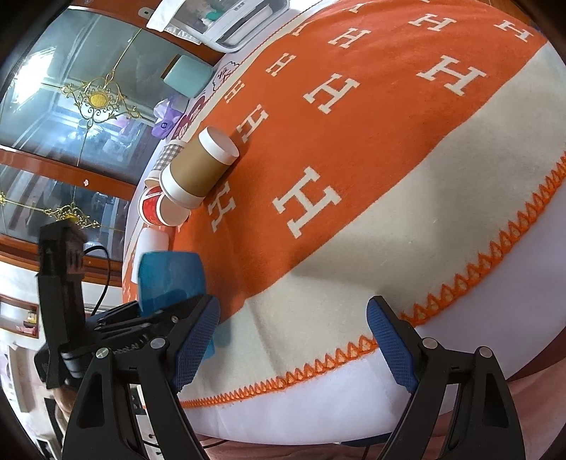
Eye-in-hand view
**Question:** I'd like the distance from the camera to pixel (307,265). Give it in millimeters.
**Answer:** Close to 156 mm.

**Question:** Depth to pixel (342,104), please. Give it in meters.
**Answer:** Looks like 0.163 m.

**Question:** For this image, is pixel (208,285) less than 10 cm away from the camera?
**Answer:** no

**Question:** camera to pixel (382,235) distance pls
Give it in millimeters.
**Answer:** Around 126 mm.

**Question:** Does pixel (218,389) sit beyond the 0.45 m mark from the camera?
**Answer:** no

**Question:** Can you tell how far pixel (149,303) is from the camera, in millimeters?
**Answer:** Roughly 145 mm.

